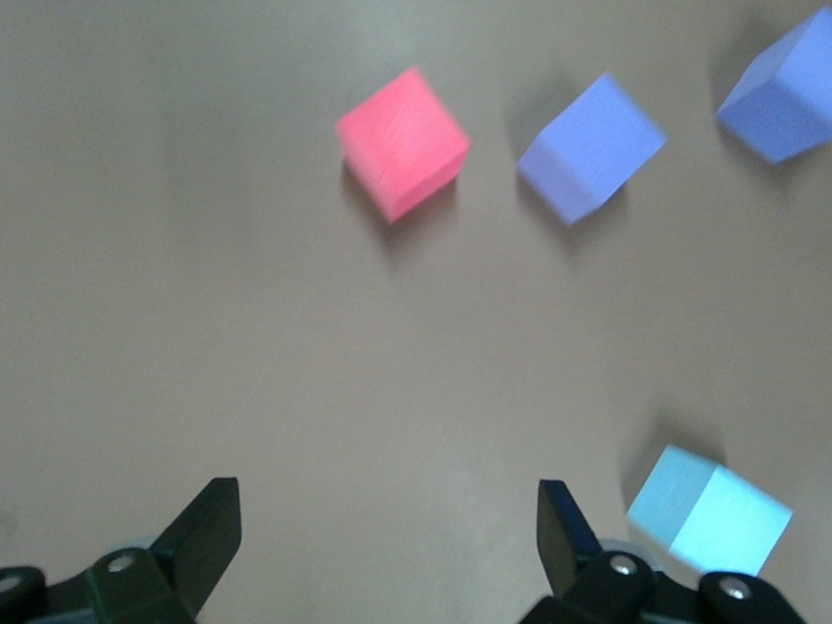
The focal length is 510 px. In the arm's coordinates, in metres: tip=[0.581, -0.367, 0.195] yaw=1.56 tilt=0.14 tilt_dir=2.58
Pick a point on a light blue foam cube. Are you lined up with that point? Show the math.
Light blue foam cube: at (720, 525)
Going straight down, the gripper lands at: (386, 412)
Offset right in the picture: about 0.212 m
Offset up in the picture: about -0.070 m
Picture right, in the arm's axes = (cos(yaw), sin(yaw)) = (cos(1.56), sin(1.56)) = (0.011, 1.000)
Picture up, in the arm's axes = (-sin(yaw), cos(yaw)) = (-1.000, 0.011)
Move = offset right * picture right + offset up * picture up = 0.212 * (0.011, 1.000) + (-0.070) * (-1.000, 0.011) = (0.072, 0.211) m
New position = tip + move = (0.581, -0.367) + (0.072, 0.211) = (0.653, -0.156) m
Distance to move = sqrt(0.072^2 + 0.211^2) = 0.223 m
Lined up (within 0.02 m)? 0.223 >= 0.02, so no
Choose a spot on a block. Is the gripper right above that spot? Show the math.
Block: at (599, 142)
Going straight down, the gripper lands at: (386, 412)
Offset right in the picture: about 0.138 m
Offset up in the picture: about 0.176 m
Picture right, in the arm's axes = (cos(yaw), sin(yaw)) = (cos(1.56), sin(1.56)) = (0.011, 1.000)
Picture up, in the arm's axes = (-sin(yaw), cos(yaw)) = (-1.000, 0.011)
Move = offset right * picture right + offset up * picture up = 0.138 * (0.011, 1.000) + 0.176 * (-1.000, 0.011) = (-0.174, 0.140) m
New position = tip + move = (0.581, -0.367) + (-0.174, 0.140) = (0.407, -0.227) m
Distance to move = sqrt((-0.174)^2 + 0.140^2) = 0.223 m
Lined up (within 0.02 m)? 0.223 >= 0.02, so no
